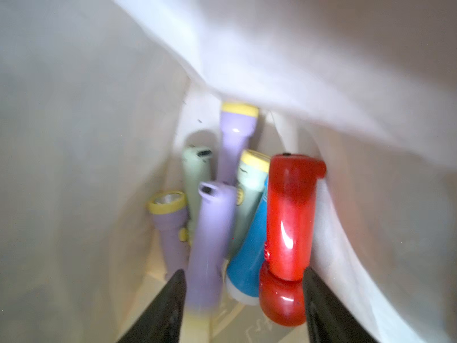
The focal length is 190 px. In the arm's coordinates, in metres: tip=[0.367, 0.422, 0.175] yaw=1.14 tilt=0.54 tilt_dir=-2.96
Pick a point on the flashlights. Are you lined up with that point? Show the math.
Flashlights: pixel (288, 222)
Going straight down, the gripper lands at: (266, 230)
Gap right in the picture ≈ 0.021 m
Gap up in the picture ≈ 0.016 m
Picture right, in the arm's axes = (cos(yaw), sin(yaw)) = (cos(1.14), sin(1.14)) = (0.418, 0.909)
Picture up, in the arm's axes = (-sin(yaw), cos(yaw)) = (-0.909, 0.418)
Move = gap right * picture right + gap up * picture up = 0.021 * (0.418, 0.909) + 0.016 * (-0.909, 0.418) = (-0.006, 0.026) m
Goal = tip + move = (0.367, 0.422) + (-0.006, 0.026) = (0.361, 0.448) m
Length of the move = sqrt((-0.006)^2 + 0.026^2) = 0.027 m
Lined up (within 0.02 m)? 0.027 >= 0.02, so no
